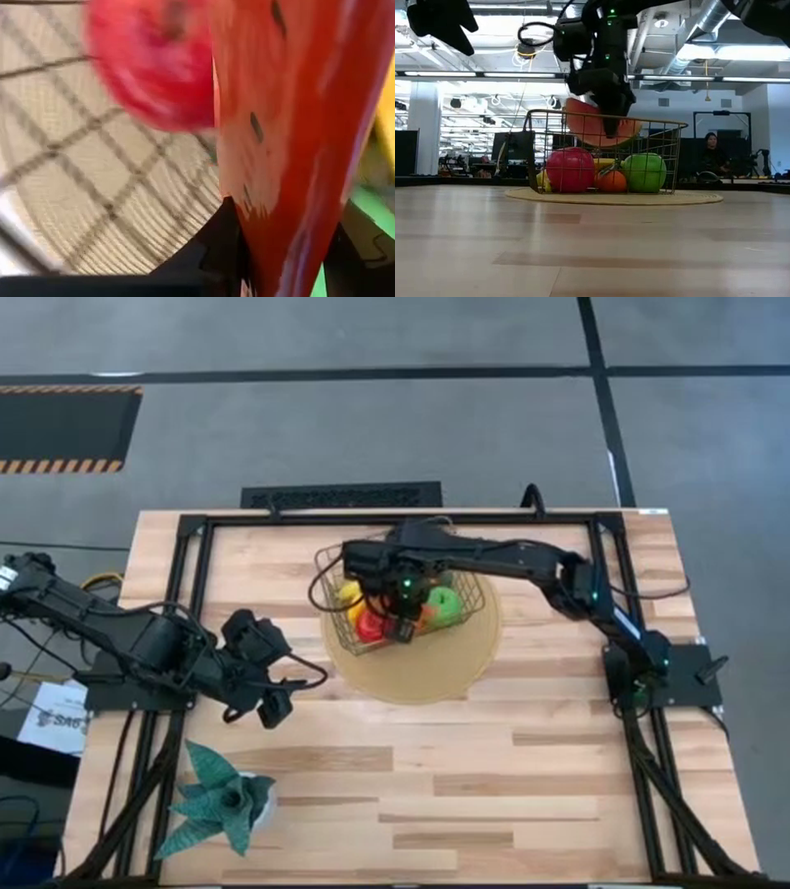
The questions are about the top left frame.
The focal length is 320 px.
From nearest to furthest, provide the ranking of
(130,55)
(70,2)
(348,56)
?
1. (348,56)
2. (130,55)
3. (70,2)

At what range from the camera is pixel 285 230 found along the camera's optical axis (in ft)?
0.214

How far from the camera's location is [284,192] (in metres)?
0.062

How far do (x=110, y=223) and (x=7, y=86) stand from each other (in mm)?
104

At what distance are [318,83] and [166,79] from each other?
89 mm

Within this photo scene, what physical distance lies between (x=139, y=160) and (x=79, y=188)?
0.045 metres

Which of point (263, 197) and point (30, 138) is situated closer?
point (263, 197)

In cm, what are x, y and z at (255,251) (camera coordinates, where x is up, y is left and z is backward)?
(-2.6, -1.5, -7.7)

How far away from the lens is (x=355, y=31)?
1.70 inches

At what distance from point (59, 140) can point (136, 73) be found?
99mm

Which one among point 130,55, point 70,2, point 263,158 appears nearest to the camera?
point 263,158

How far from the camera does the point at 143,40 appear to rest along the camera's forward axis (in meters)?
0.128

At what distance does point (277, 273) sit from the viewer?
0.071 m

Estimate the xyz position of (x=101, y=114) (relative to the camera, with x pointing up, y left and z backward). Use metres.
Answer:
(0.020, 0.057, -0.200)

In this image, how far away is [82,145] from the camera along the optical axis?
207mm

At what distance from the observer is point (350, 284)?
0.199 ft

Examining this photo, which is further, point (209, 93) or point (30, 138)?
point (30, 138)

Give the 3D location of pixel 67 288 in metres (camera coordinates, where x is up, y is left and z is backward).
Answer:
(-0.016, 0.014, -0.037)

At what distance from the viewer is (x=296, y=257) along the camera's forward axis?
6.6 cm

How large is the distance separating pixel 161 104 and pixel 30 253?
17.1cm

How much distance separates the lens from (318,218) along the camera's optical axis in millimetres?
60

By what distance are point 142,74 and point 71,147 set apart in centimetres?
9.8

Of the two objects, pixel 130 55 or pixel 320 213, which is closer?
pixel 320 213
